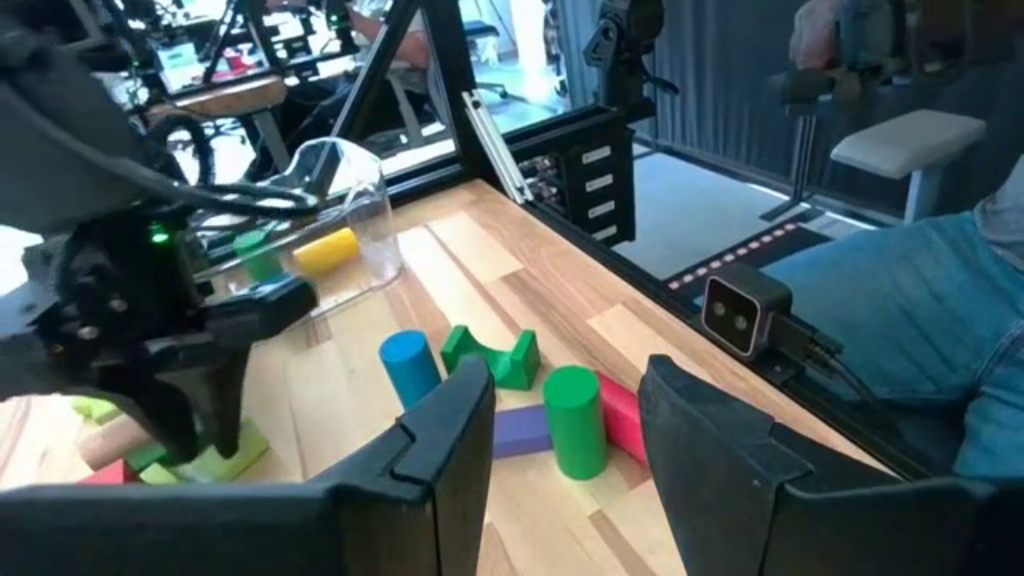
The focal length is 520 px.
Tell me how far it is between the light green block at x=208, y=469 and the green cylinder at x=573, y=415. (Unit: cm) 24.9cm.
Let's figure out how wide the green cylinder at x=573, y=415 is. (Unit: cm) 2.8cm.
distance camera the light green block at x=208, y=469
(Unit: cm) 33.6cm.
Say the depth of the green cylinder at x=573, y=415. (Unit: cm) 25.5cm.
